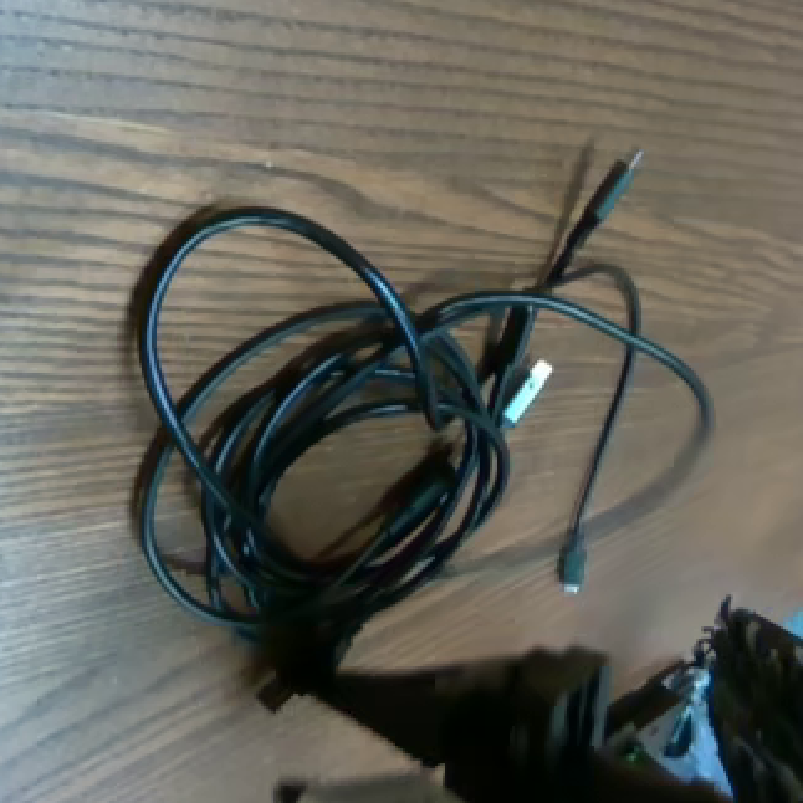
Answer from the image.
The gripper stays where it is. In which sideways direction in the picture should the small connector at [575, 570] be moved to line up with it?
A. right B. left
Answer:
B.
Straight-line distance from the fingertips of the gripper to the dark plug at [615, 172]: at most 0.4 m?
A. Yes B. No
Answer:
A.
To get the dark plug at [615, 172] onto the small connector at [575, 570], is the required image direction down or up?
A. down B. up
Answer:
A.
